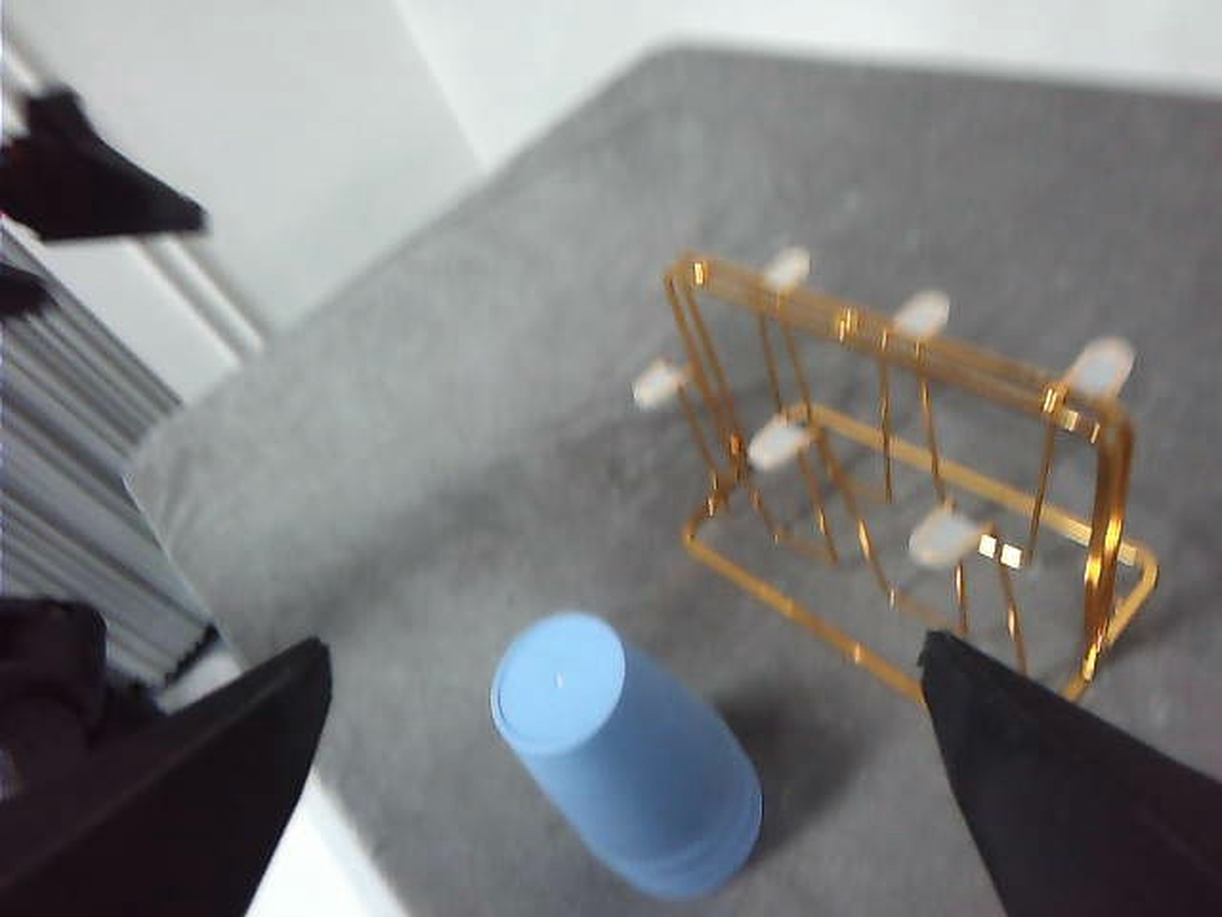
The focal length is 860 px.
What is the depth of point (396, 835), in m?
0.476
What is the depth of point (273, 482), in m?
0.723
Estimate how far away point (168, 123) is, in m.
1.200
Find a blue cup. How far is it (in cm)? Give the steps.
Position in the image: (646, 772)
Edges: (565, 815), (688, 692)
Size in the image = √((688 − 565)² + (815 − 692)²) = 174 px
True size ≈ 7.0 cm
Distance = focal length × true size ÷ size in the image = 860 × 7.0 ÷ 174 = 34.6 cm
